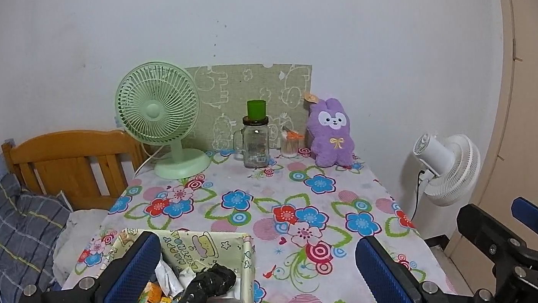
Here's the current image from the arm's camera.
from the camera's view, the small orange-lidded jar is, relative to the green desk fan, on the right.
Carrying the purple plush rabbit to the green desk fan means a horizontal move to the left in the frame.
